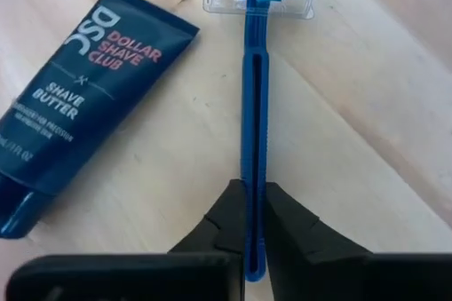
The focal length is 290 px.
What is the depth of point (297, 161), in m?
0.113
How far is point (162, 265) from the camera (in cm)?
3.5
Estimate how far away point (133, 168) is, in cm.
11.4
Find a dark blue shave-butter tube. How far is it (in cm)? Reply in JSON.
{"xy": [64, 106], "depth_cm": 9.7}
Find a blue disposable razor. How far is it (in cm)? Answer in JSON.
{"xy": [252, 114], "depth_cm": 10.7}
